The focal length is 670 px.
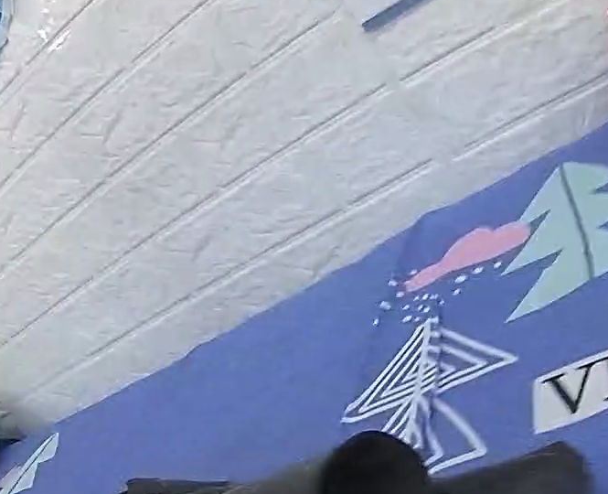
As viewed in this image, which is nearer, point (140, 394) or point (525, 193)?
point (525, 193)

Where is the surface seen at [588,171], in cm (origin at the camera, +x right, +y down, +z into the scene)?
(18.2, -5.2, 40.8)

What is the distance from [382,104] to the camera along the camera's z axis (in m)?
0.564

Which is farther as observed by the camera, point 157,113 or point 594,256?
point 157,113

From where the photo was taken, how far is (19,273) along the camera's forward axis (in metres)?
0.763

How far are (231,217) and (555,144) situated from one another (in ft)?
1.005

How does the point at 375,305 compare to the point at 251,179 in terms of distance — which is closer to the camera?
the point at 375,305

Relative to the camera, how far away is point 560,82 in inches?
20.15

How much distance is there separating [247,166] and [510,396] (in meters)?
0.401

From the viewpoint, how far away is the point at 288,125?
23.47 inches

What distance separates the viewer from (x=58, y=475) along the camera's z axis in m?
0.585

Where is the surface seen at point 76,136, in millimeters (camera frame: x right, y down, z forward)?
(-230, -117, 660)

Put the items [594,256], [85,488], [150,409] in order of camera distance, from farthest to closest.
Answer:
[150,409] > [85,488] > [594,256]

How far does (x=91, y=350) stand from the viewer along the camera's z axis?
783 millimetres

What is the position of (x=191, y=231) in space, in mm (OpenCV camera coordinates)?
(-112, -16, 672)

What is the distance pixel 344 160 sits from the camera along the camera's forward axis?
595 millimetres

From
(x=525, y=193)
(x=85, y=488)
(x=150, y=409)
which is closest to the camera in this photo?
(x=525, y=193)

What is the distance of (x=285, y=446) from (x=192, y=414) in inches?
6.18

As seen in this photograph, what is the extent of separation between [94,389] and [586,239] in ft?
2.125

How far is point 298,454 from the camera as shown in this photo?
34.2 cm

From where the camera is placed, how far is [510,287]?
0.357 meters

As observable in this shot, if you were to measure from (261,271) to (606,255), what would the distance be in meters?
0.401

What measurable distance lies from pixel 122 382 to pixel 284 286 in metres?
0.267
